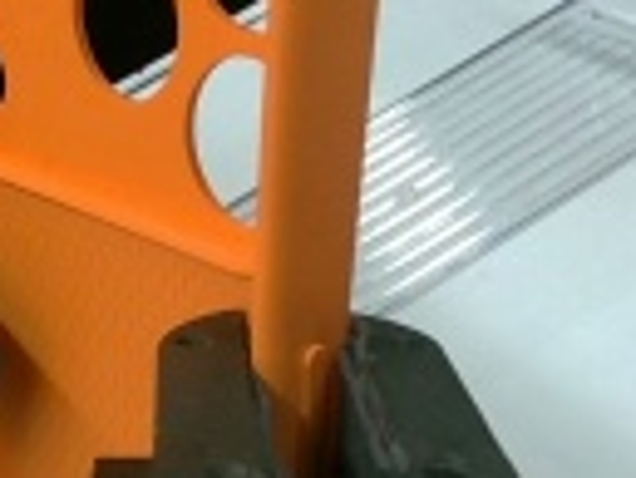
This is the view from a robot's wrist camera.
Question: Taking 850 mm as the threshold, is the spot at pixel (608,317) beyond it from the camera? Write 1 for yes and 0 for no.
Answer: 0

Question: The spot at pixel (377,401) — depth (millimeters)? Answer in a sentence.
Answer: The z-distance from the camera to the spot at pixel (377,401) is 84 mm.

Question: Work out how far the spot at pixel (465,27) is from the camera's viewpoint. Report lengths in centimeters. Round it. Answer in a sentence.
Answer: From the viewpoint of this photo, the spot at pixel (465,27) is 50 cm away.

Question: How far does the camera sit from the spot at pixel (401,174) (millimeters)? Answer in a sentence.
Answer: From where the picture was taken, the spot at pixel (401,174) is about 422 mm away.

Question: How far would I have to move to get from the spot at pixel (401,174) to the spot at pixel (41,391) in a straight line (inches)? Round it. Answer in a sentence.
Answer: A straight line from the spot at pixel (401,174) to the spot at pixel (41,391) would be 12 in long.

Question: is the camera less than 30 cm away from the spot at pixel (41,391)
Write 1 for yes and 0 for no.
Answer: 1

